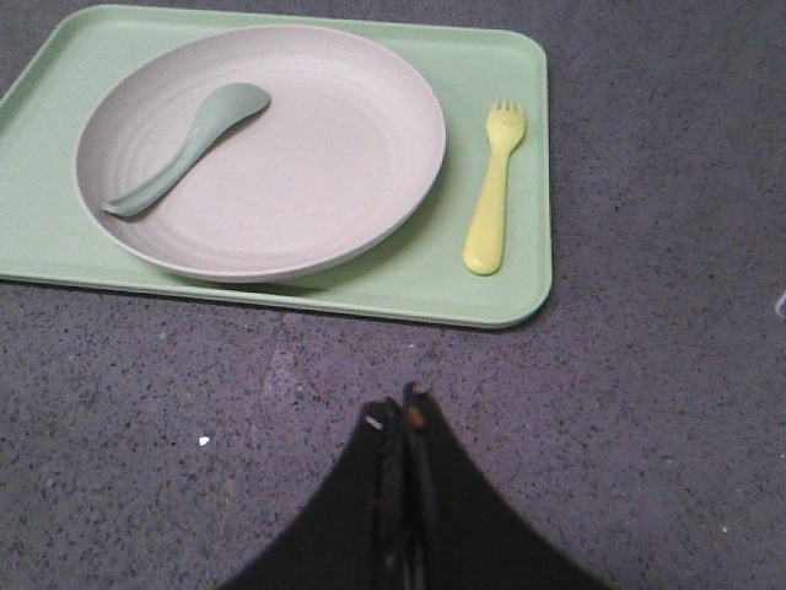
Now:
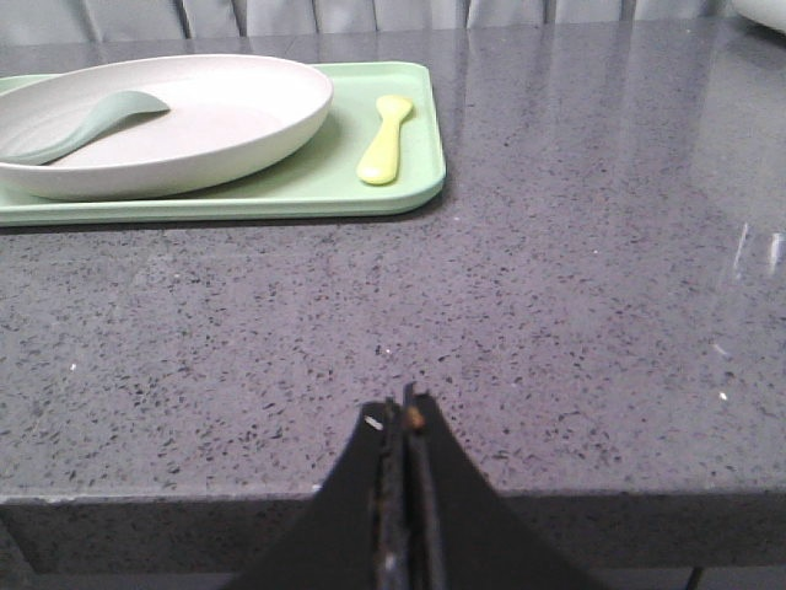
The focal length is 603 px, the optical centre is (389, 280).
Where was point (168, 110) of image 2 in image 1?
[273, 101]
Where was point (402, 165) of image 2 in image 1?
[507, 240]
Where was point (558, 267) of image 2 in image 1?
[644, 433]
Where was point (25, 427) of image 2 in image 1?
[199, 570]
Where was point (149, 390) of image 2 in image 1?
hidden
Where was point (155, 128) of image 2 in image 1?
[261, 137]
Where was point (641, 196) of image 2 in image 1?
[742, 329]
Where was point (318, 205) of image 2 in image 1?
[426, 317]
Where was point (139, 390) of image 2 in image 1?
hidden
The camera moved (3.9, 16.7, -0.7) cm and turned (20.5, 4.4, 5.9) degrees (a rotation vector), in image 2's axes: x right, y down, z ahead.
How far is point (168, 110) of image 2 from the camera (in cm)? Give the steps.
In image 1: (273, 101)
Lens distortion: small
Without the rotation = (273, 101) rotated by (-20.5, -4.4, -5.9) degrees = (222, 335)
Disparity in y = 335 − 110 = 225 px
Pixels from centre = 335 − 280 = 55 px
Depth = (focal length × move down − pixels from centre × move ahead) ÷ disparity = (603 × 16.7 − 55 × (-0.7)) ÷ 225 = (10070.1 − (-38.5)) ÷ 225 = 10108.6 ÷ 225 = 44.9 cm
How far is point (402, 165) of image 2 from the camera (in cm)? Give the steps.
In image 1: (507, 240)
Lens distortion: small
Without the rotation = (507, 240) rotated by (-20.5, -4.4, -5.9) degrees = (469, 450)
Disparity in y = 450 − 165 = 285 px
Pixels from centre = 450 − 280 = 170 px
Depth = (focal length × move down − pixels from centre × move ahead) ÷ disparity = (603 × 16.7 − 170 × (-0.7)) ÷ 285 = (10070.1 − (-119)) ÷ 285 = 10189.1 ÷ 285 = 35.8 cm
